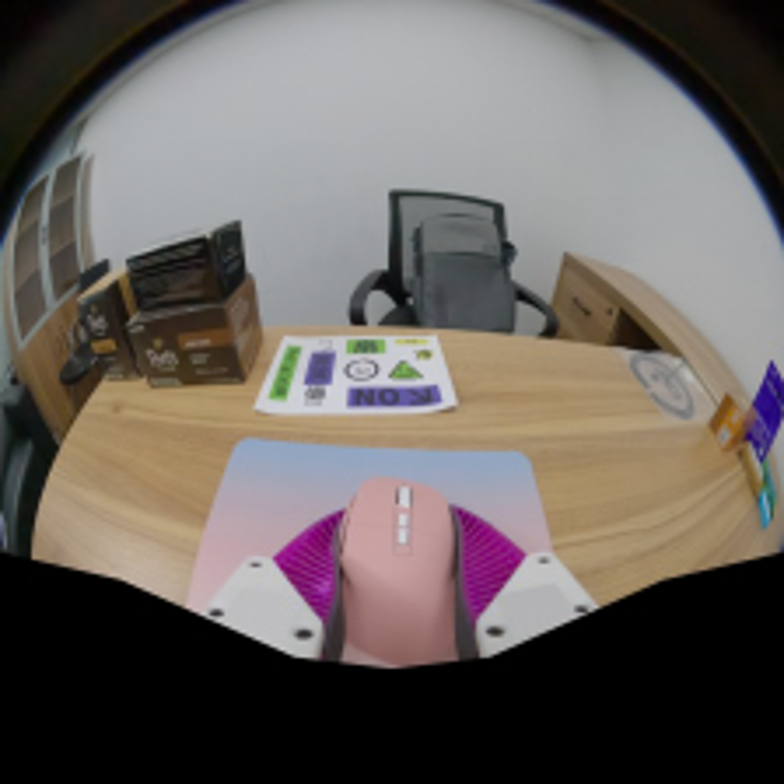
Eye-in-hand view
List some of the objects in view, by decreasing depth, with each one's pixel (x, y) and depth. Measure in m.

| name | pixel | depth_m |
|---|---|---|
| black office chair | [411, 211] | 0.938 |
| wooden drawer cabinet | [586, 313] | 0.927 |
| gray backpack | [460, 260] | 0.891 |
| wooden cabinet | [596, 302] | 0.856 |
| white sticker sheet | [355, 376] | 0.334 |
| brown cardboard box | [218, 341] | 0.279 |
| black box | [194, 267] | 0.235 |

